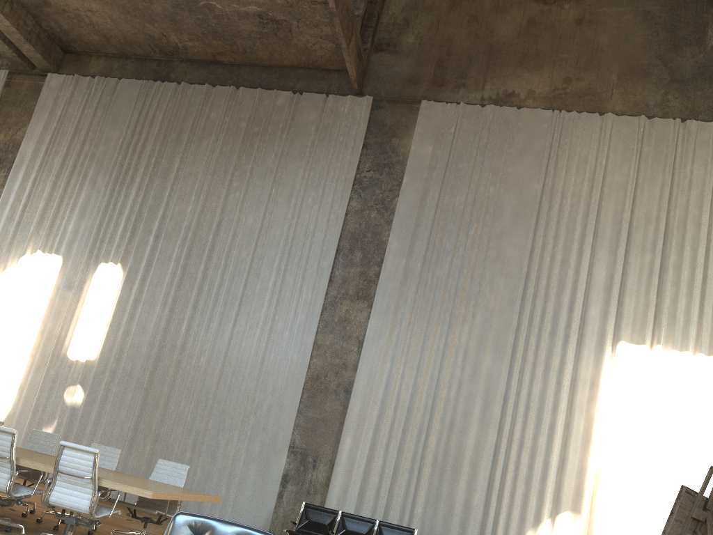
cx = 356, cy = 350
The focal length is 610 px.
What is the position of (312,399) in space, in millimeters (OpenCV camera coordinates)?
(-790, 879, 10928)

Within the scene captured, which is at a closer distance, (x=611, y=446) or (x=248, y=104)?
(x=611, y=446)

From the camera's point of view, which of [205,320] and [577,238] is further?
[205,320]

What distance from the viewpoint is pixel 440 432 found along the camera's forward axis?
10.2 m

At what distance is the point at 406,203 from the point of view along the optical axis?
1140 centimetres

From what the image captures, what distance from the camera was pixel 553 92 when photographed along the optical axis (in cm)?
1161

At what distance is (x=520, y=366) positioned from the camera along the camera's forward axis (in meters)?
10.3

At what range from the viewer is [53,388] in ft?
38.7

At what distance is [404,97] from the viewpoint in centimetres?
1220

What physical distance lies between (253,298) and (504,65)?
6693 millimetres

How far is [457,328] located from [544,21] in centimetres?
656

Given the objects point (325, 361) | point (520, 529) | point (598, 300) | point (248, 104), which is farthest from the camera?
point (248, 104)

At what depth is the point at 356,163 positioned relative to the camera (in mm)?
11843

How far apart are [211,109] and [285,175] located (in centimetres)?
241

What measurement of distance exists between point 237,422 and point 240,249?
336cm

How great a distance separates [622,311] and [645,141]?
324cm

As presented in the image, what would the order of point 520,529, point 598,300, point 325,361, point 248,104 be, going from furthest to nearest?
point 248,104 → point 325,361 → point 598,300 → point 520,529

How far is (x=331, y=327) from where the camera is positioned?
1122cm

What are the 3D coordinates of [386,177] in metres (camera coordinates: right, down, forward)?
(0.58, -3.34, 11.81)

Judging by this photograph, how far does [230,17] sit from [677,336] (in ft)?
33.0

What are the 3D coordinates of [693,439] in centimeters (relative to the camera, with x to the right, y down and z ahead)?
(518, 137, 941)

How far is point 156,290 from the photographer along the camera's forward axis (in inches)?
470

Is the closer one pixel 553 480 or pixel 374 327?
pixel 553 480
